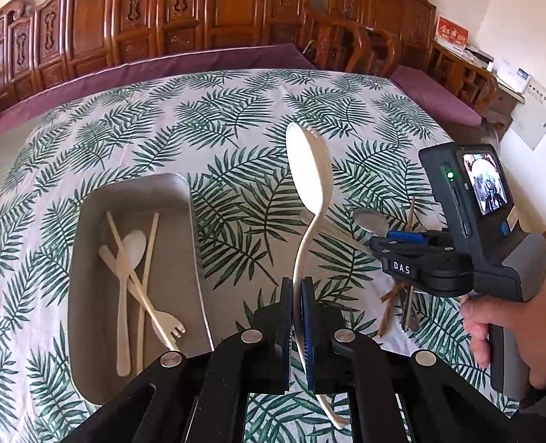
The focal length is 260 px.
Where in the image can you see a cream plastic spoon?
(308, 169)

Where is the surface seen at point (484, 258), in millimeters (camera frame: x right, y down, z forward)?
(121, 22, 112)

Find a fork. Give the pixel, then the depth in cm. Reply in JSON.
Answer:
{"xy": [158, 312], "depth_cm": 20.8}

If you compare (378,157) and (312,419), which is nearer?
(312,419)

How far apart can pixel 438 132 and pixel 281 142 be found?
383mm

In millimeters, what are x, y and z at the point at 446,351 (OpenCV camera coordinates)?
(180, 140, 204)

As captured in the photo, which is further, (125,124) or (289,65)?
(289,65)

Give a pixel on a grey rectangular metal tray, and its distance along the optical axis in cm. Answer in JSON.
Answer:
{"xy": [96, 208], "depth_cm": 23.0}

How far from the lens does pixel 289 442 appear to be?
0.510ft

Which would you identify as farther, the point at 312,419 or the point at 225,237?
the point at 225,237

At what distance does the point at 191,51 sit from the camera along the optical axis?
0.949 meters

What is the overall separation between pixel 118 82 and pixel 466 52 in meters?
1.947

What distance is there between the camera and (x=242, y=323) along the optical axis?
0.719 ft

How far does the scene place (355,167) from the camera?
35.8 cm

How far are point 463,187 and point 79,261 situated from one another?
30.6cm

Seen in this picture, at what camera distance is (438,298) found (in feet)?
0.795

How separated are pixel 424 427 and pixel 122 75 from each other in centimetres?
115.7

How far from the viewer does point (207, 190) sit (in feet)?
1.003

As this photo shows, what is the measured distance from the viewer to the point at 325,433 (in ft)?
0.528

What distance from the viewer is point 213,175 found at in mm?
324
